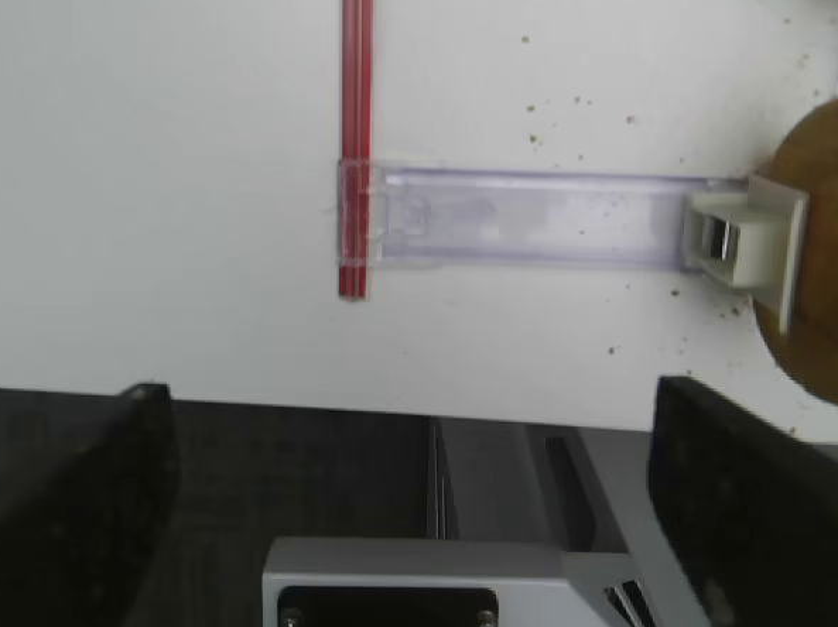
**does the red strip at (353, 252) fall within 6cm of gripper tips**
No.

